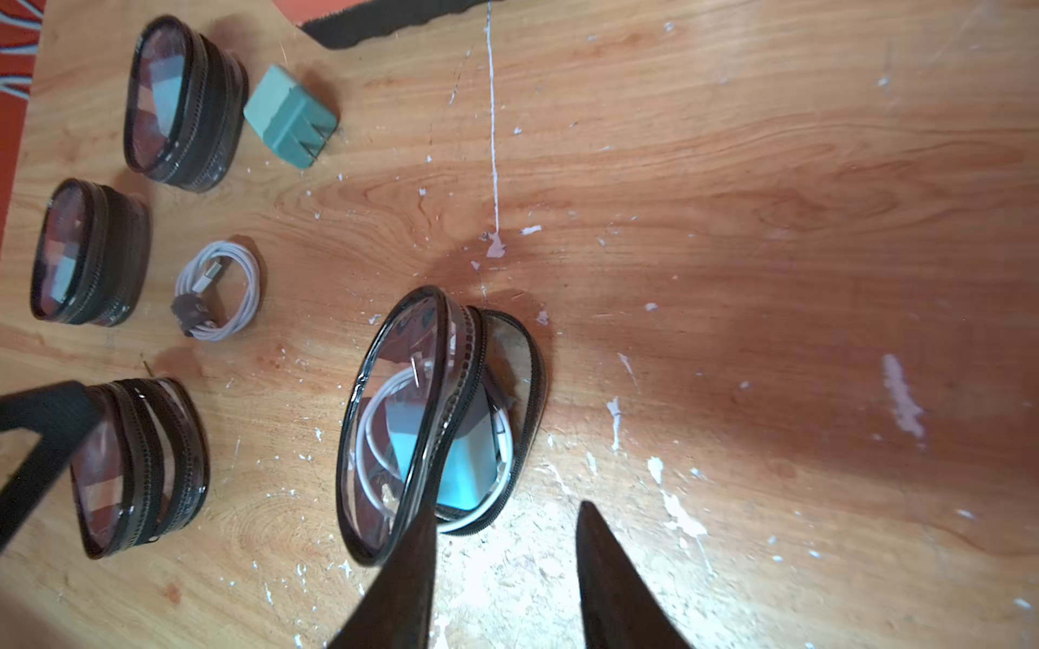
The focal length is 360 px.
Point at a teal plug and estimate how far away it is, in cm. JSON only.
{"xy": [290, 120], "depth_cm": 21.8}
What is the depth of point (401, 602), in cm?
6.5
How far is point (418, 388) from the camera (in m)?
0.138
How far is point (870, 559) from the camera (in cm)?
13.2
